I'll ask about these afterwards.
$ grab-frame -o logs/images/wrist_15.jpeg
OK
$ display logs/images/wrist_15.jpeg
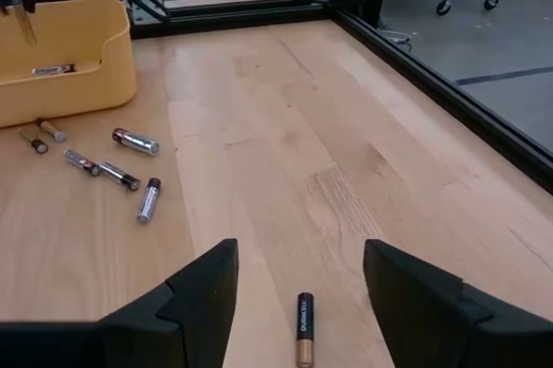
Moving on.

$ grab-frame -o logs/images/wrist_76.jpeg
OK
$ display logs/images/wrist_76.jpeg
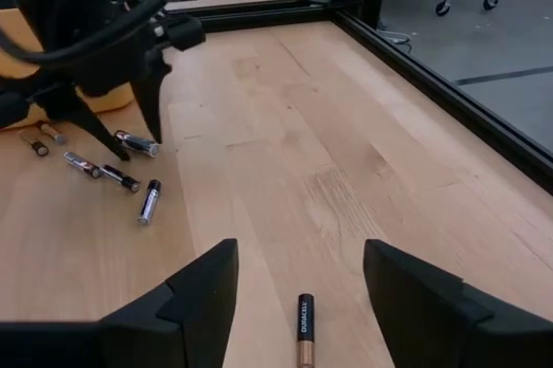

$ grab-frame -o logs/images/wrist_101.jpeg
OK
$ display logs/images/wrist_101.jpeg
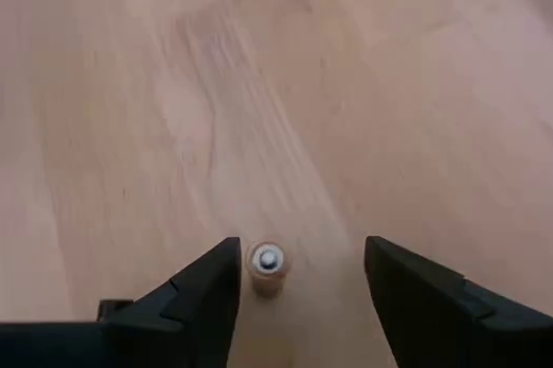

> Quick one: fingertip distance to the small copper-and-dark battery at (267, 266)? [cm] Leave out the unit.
1.4
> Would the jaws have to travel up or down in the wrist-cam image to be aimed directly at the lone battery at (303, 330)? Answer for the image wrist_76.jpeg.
down
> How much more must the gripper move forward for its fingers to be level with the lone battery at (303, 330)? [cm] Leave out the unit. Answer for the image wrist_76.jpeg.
6.7
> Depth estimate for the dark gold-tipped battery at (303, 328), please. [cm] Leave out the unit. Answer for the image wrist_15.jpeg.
20.5
